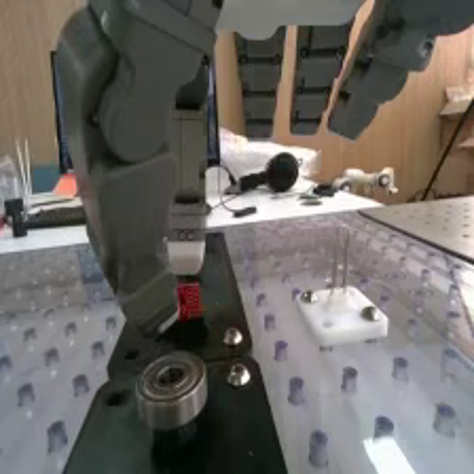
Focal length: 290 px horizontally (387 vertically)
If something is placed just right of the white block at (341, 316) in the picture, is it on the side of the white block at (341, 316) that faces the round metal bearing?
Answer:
No
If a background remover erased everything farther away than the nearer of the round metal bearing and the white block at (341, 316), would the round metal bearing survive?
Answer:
Yes
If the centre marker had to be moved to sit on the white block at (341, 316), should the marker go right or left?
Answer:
Right
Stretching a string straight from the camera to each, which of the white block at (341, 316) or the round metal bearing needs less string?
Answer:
The round metal bearing
